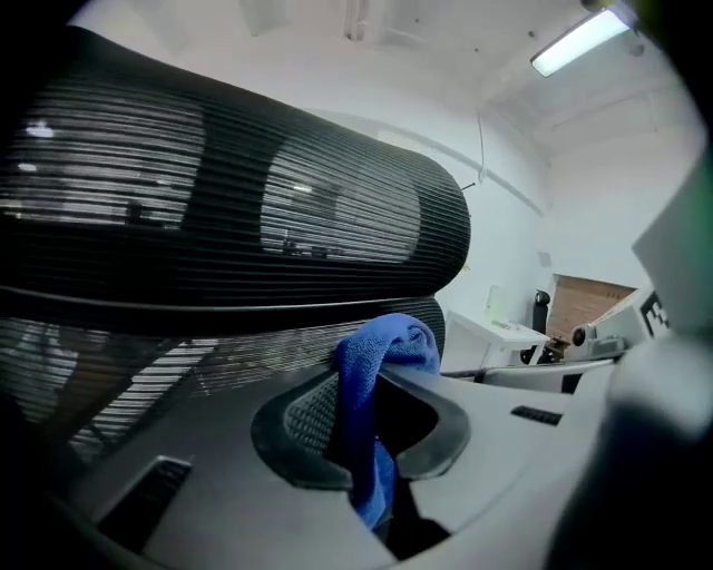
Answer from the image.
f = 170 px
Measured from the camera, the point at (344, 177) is 0.099 m away.
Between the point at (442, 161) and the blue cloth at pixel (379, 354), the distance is 1.716 m.
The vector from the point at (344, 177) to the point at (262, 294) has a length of 0.090 m.
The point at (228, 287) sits 0.077 m from the camera.
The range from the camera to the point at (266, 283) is 0.080 m.
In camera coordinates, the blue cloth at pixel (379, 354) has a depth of 0.088 m.
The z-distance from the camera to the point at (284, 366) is 0.095 m.
